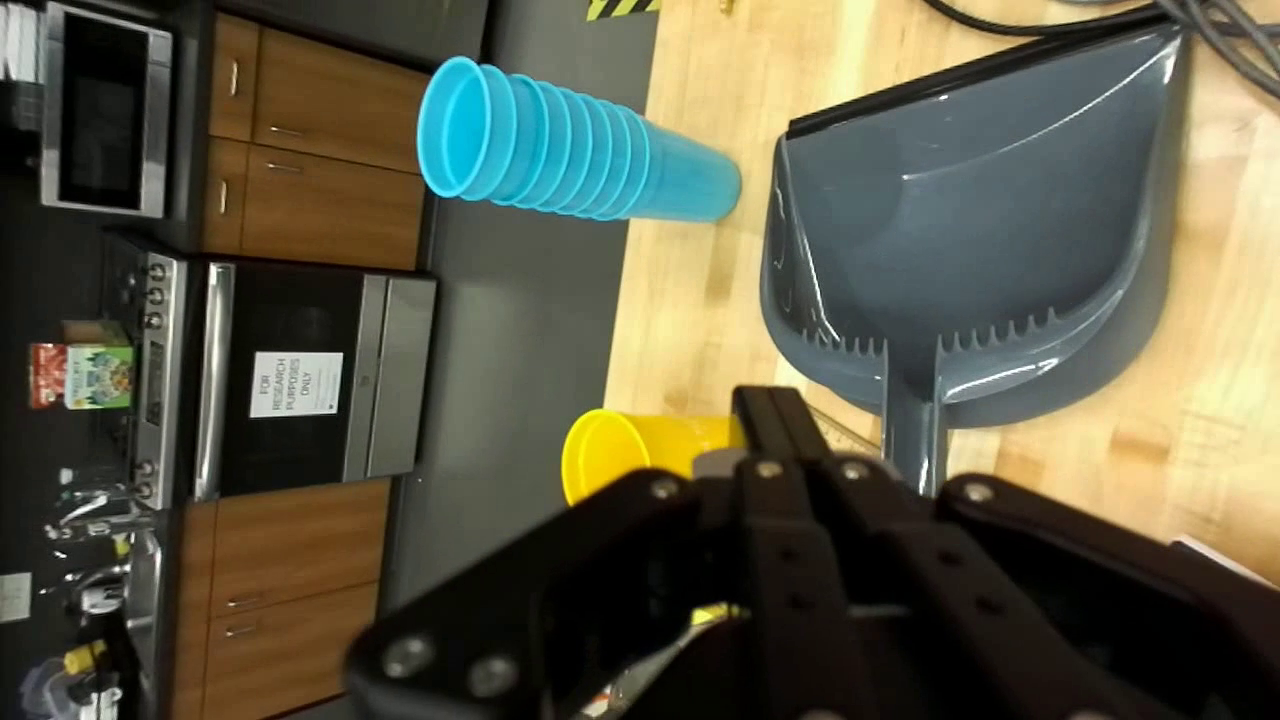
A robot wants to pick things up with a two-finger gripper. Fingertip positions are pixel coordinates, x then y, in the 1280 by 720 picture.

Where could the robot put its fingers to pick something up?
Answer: [[875, 426], [893, 321]]

